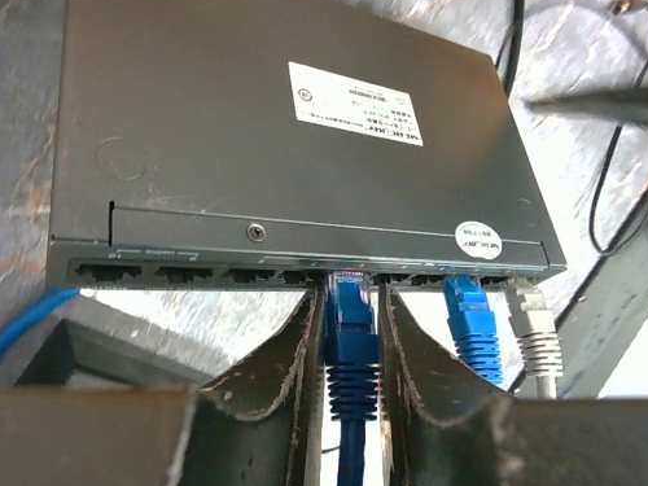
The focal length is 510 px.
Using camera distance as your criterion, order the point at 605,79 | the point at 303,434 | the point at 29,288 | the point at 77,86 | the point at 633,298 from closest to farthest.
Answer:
the point at 303,434, the point at 77,86, the point at 29,288, the point at 605,79, the point at 633,298

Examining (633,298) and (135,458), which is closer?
(135,458)

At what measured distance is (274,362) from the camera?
0.090 meters

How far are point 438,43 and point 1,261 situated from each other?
0.575 feet

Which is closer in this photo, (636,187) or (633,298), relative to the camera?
(636,187)

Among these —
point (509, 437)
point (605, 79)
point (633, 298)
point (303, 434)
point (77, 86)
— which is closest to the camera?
point (509, 437)

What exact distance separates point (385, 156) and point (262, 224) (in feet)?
0.167

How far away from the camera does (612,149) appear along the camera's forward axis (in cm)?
33.8

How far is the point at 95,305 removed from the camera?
19.2 centimetres

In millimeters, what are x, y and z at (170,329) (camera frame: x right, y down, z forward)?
(-62, 35, 210)

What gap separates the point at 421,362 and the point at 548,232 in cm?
10.5

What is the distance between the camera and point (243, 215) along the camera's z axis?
0.395 feet

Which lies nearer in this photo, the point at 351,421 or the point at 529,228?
the point at 351,421

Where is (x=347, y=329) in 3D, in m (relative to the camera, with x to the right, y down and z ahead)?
(0.006, 0.022, 0.130)

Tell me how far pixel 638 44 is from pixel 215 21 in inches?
11.84

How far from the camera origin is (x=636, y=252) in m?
0.394

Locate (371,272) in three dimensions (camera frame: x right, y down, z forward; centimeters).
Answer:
(1.3, 0.8, 13.8)

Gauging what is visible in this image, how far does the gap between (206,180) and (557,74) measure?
247 millimetres

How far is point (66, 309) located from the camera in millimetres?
187

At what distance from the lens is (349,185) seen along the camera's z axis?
5.51 inches

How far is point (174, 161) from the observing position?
0.119 meters

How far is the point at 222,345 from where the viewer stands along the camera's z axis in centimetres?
22.5

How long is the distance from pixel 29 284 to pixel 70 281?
82 mm
